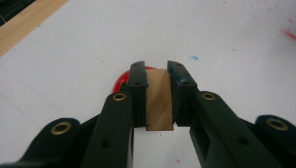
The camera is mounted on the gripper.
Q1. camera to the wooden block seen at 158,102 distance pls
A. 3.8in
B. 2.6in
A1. A

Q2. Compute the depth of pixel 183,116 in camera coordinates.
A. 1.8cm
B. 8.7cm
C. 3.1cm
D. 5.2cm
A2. B

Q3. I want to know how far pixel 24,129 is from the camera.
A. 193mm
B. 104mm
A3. A

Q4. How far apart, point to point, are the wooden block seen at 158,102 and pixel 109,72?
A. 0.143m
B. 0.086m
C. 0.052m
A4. A

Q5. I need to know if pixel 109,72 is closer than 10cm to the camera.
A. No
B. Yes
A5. A

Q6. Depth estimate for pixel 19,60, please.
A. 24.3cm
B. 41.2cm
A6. A

